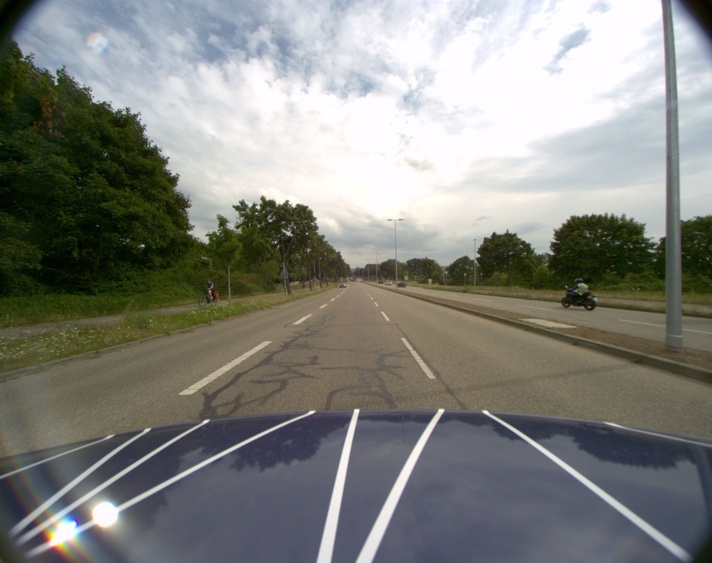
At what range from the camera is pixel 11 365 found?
5.16m

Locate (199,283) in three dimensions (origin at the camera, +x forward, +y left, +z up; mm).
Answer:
(21530, 13650, 30)

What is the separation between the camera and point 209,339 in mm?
8281

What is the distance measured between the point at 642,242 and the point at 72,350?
55529mm

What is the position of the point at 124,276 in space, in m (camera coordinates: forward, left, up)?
(15.45, 14.41, 0.51)

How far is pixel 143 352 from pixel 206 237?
332 inches

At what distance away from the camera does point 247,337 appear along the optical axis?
8.16 metres

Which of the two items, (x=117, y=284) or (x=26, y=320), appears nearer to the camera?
(x=26, y=320)

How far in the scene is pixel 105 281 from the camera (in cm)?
1397

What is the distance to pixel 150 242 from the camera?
13.8 metres

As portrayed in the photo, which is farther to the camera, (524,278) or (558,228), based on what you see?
(524,278)

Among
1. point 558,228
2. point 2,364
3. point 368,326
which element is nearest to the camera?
point 2,364

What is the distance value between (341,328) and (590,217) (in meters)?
47.9

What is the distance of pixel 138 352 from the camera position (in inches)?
277

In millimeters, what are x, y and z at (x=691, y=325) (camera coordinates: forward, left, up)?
(8858, -11835, -1470)

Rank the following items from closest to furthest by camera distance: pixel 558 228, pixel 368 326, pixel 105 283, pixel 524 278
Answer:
1. pixel 368 326
2. pixel 105 283
3. pixel 558 228
4. pixel 524 278

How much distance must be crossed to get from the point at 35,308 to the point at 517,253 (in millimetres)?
53280

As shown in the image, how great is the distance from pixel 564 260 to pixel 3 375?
5897cm

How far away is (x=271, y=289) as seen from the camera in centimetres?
3676

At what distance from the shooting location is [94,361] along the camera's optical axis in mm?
6050

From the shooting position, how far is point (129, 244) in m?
12.5

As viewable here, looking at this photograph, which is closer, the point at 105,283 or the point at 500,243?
the point at 105,283

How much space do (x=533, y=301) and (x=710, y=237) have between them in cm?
2985
